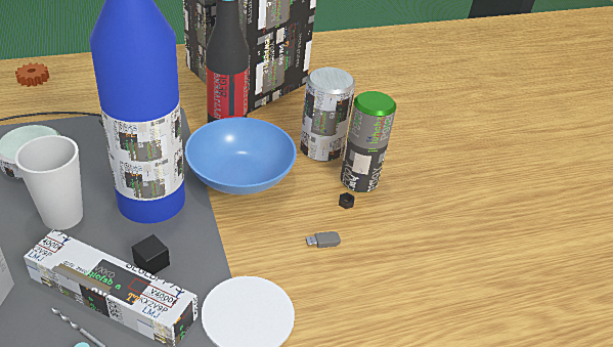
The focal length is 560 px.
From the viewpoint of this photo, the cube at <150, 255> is 61 centimetres away.
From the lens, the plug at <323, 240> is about 69 centimetres away.
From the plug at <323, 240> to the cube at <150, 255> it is 21 centimetres.
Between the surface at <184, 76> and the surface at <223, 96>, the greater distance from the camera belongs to the surface at <184, 76>.
